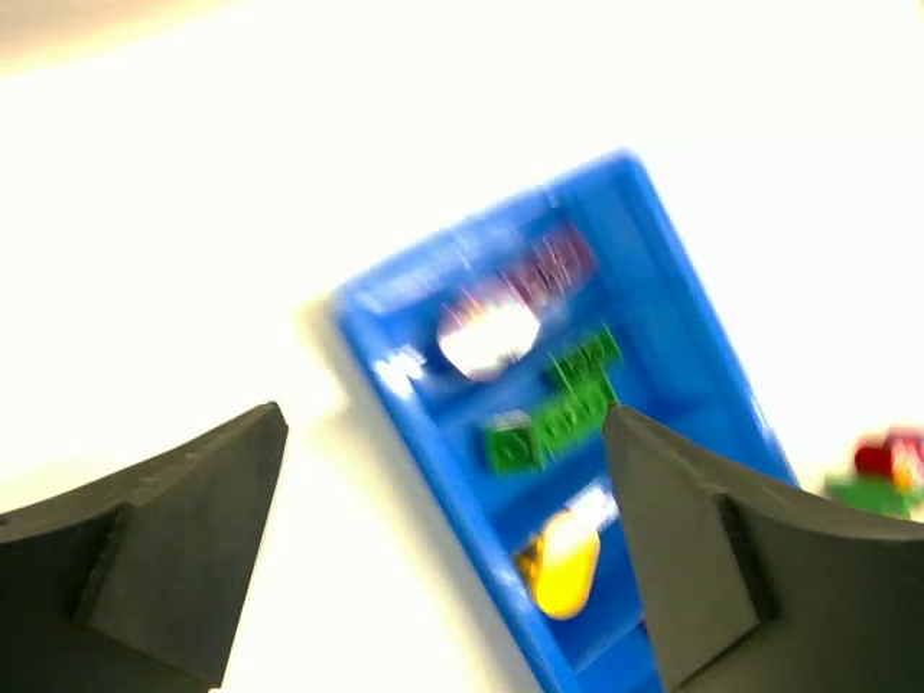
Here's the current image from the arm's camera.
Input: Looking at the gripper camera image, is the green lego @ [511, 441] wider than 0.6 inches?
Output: Yes
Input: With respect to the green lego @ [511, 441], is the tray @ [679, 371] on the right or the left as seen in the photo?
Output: right
